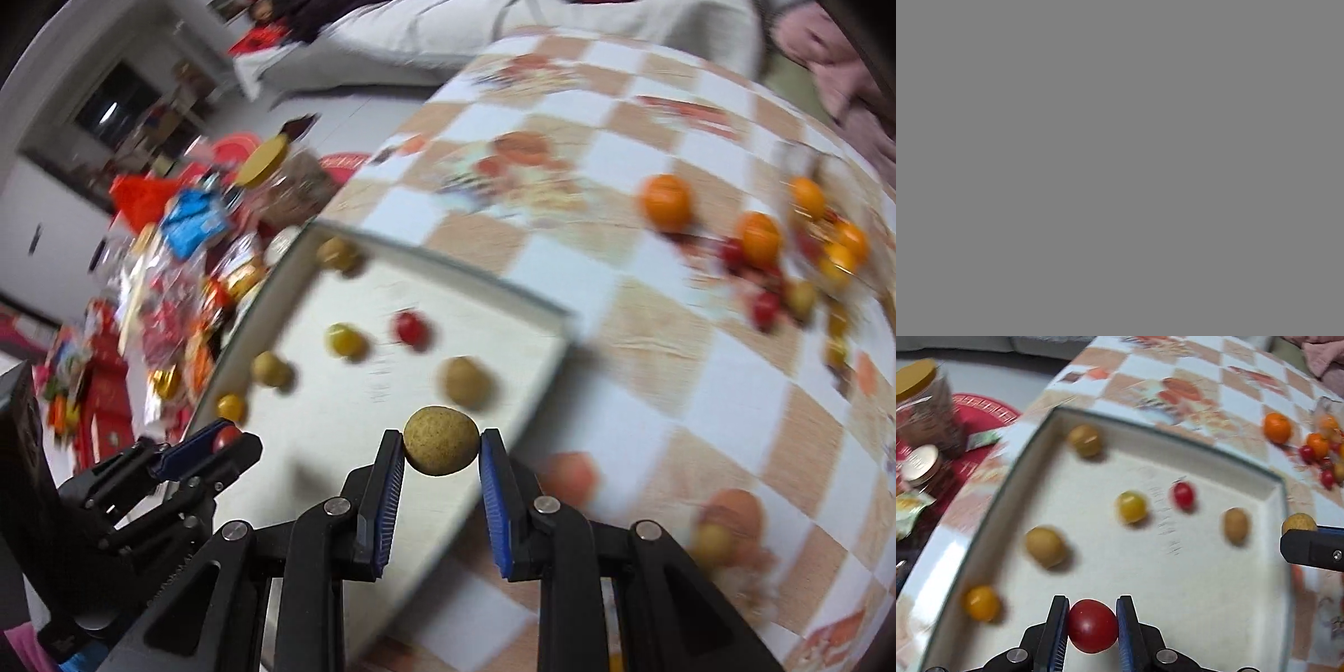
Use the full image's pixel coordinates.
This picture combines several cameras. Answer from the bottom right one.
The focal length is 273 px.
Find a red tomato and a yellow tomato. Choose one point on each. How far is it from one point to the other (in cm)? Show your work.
Red tomato: pixel (1183, 494), depth ≈ 19.4 cm
Yellow tomato: pixel (1131, 506), depth ≈ 18.3 cm
Offset in the image plane ≈ 4.3 cm
Depth offset = 19.4 − 18.3 = 1.1 cm
Total distance = √(offset in the image plane² + depth offset²) = √(4.3² + 1.1²) = 4.4 cm
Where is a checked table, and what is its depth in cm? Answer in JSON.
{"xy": [1205, 368], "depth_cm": 31.8}
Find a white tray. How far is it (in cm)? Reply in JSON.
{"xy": [1179, 577], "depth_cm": 18.1}
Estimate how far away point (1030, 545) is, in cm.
16.4
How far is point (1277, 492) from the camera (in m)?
0.193
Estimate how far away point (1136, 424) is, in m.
0.204
